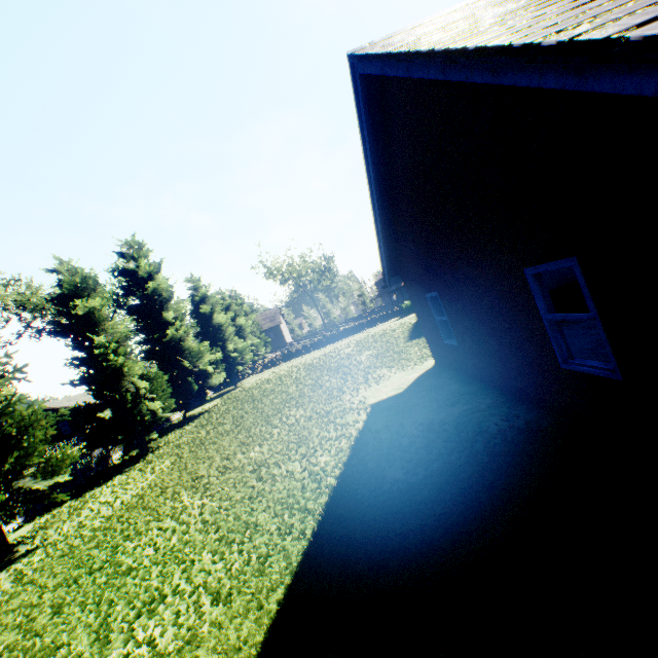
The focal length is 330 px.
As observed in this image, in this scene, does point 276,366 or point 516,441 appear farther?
point 276,366

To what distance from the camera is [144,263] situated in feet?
75.7

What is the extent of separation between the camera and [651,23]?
2100 mm

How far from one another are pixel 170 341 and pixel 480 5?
23.9 meters

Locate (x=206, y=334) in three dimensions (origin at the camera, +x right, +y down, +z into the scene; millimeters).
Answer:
(-12569, 578, 33656)

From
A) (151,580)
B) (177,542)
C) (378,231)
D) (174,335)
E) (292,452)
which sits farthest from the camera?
(174,335)

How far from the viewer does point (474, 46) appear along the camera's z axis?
10.8ft

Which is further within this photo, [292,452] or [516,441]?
[292,452]

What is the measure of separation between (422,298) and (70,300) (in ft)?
54.1

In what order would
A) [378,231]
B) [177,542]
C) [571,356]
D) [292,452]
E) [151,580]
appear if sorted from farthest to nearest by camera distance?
[378,231] → [292,452] → [177,542] → [151,580] → [571,356]

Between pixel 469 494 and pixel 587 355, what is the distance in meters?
5.31

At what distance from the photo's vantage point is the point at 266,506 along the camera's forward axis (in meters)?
6.13

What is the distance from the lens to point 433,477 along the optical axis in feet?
16.7

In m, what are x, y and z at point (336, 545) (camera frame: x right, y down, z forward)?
(0.10, 2.91, 4.42)

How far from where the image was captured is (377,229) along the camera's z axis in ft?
33.3

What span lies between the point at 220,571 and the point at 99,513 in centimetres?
764

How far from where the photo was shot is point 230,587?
4.43m

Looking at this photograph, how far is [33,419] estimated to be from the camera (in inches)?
393

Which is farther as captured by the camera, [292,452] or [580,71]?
[292,452]

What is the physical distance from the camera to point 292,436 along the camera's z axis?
9.80 meters

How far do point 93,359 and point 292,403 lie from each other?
10873 millimetres

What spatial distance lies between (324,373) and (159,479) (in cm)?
1003

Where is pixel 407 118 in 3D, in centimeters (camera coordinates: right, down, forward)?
(158, -423, 662)
